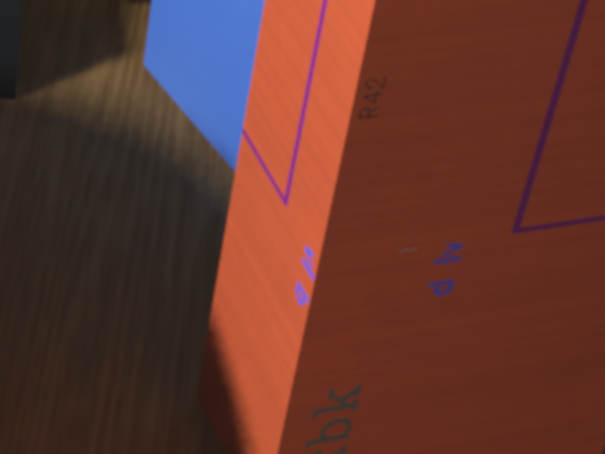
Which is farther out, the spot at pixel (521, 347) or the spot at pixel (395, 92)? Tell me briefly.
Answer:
The spot at pixel (521, 347), by depth.
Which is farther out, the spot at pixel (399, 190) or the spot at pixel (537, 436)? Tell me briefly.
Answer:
The spot at pixel (537, 436), by depth.
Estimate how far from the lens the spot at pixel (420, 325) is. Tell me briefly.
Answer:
Close to 38.0 centimeters.
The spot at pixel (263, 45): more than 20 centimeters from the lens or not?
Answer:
Yes
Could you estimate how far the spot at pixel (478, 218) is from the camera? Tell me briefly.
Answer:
Its depth is about 36.5 centimeters.
